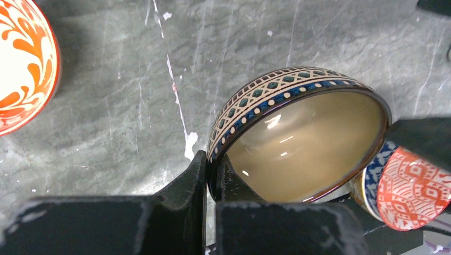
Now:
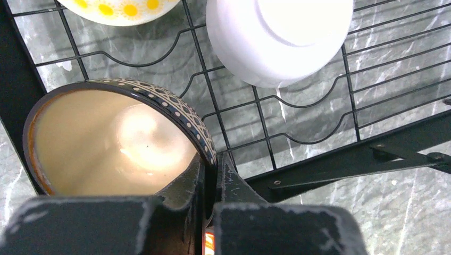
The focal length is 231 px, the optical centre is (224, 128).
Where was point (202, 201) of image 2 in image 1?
on the gripper
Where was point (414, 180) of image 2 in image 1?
[292, 35]
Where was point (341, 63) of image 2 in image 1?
out of view
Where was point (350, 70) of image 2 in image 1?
out of view
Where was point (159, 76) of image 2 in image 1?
out of view
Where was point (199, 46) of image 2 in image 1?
out of view
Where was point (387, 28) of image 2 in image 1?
out of view
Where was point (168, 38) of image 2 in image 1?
out of view
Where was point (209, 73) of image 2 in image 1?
out of view
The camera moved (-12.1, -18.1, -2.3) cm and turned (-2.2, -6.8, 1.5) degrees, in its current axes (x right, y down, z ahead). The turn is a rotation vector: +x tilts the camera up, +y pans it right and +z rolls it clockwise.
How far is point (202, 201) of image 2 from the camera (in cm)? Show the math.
Match in image 1: it moves with the camera, so can't triangulate
Estimated depth ≈ 7.2 cm
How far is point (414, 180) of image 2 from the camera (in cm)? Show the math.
Match in image 1: (292, 35)
Lens distortion: small
Corrected for the turn = (292, 35) rotated by (2.2, 6.8, -1.5) degrees = (322, 18)
Shift in y = 18 - 180 = -162 px
Pixels from centre = 18 - 128 = -110 px
Depth = (focal length · move down - pixels from centre · move ahead) / shift = (231 · (-18.1) - (-110) · (-2.3)) / (-162) = (-4181.1 - 253) / (-162) = -4434.1 / (-162) = 27.4 cm
